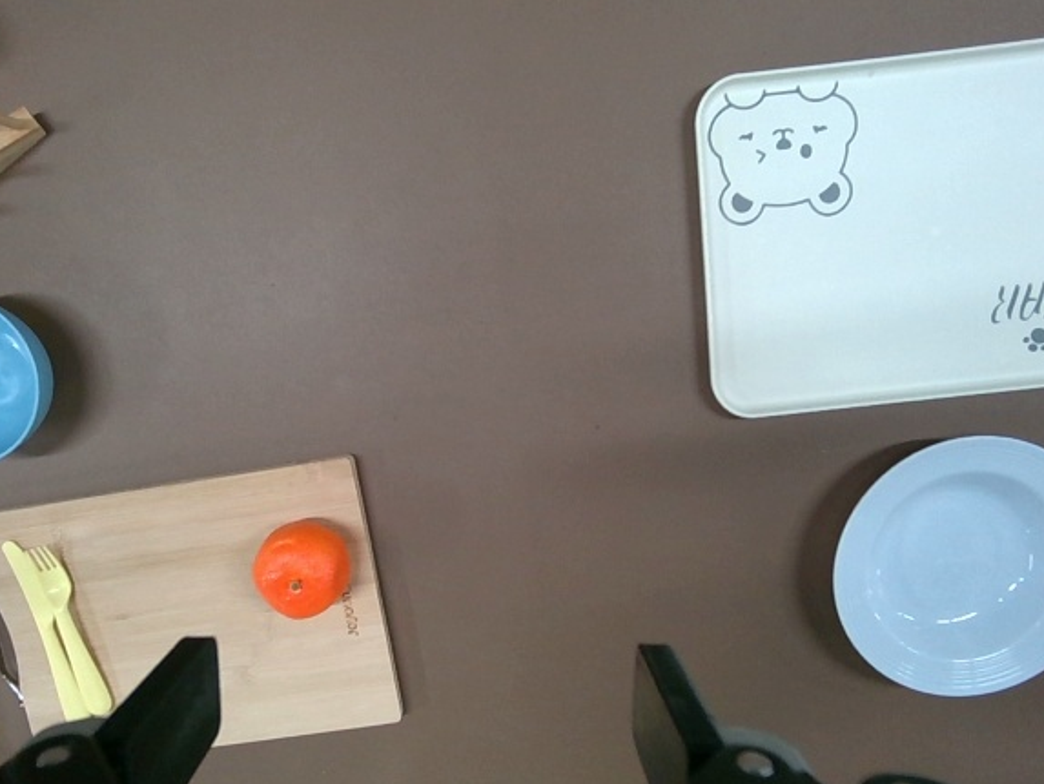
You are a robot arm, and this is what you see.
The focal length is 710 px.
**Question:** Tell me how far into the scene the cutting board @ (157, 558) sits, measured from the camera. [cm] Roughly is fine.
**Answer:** about 59 cm

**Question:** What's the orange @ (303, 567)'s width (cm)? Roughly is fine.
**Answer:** about 7 cm

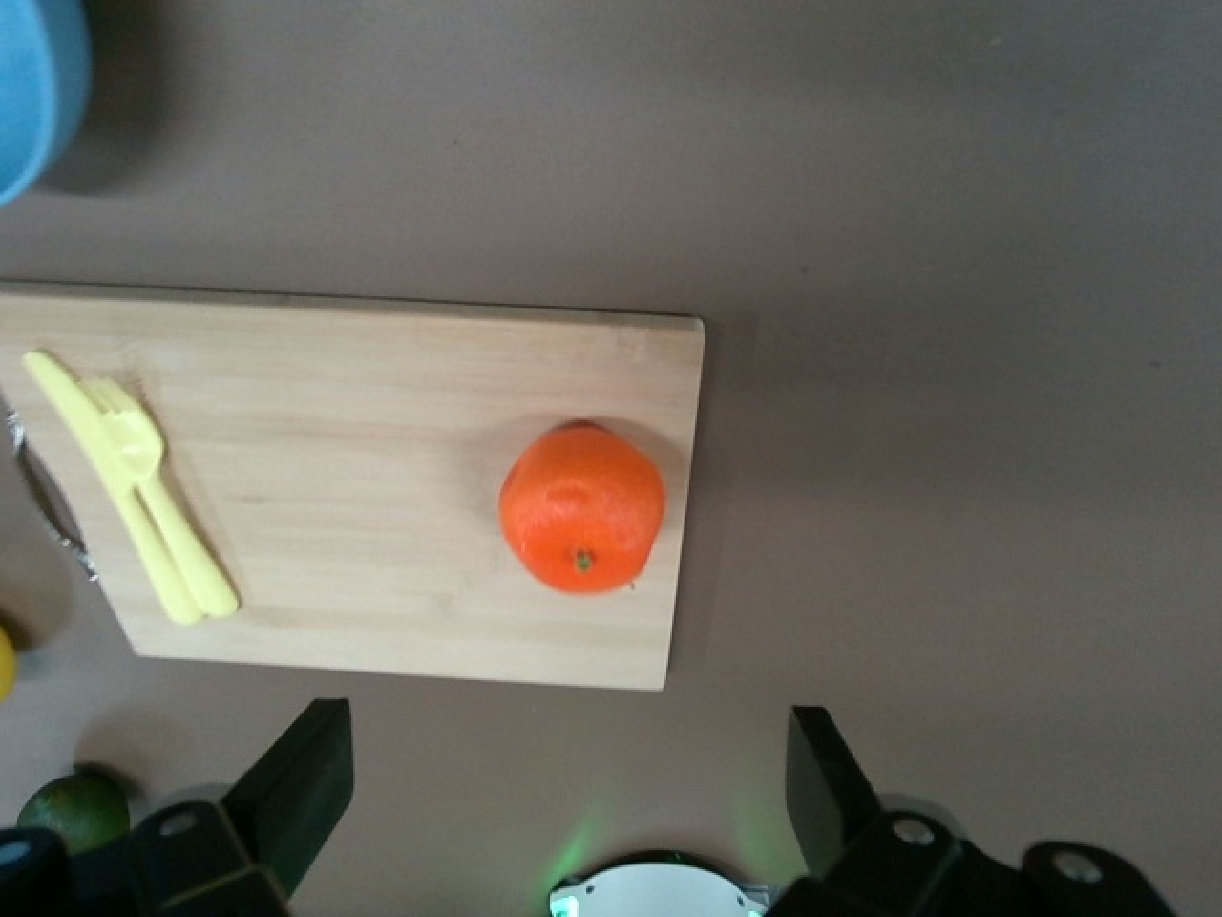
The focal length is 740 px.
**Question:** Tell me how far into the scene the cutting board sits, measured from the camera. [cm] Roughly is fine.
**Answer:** about 35 cm

